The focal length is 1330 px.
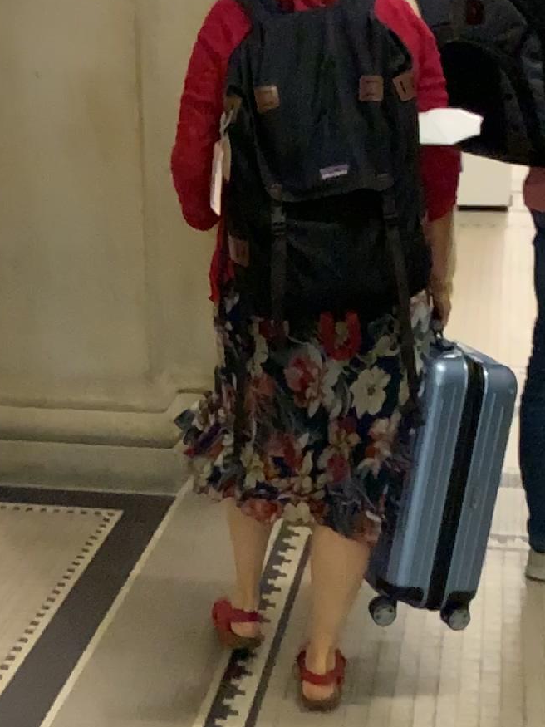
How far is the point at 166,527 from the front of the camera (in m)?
3.55

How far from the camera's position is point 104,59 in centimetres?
350

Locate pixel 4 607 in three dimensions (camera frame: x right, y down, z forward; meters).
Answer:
(-0.63, 0.57, 3.07)

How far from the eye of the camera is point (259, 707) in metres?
2.65

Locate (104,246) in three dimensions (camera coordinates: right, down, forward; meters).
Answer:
(-0.45, -0.31, 3.64)

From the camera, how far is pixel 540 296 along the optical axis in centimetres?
307

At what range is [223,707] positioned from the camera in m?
2.66

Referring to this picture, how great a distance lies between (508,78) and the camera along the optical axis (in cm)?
269

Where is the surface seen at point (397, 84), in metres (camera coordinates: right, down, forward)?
(0.20, -0.45, 2.23)

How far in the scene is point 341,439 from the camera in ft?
7.94

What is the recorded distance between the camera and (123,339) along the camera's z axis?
372 centimetres

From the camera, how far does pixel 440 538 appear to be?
251 cm
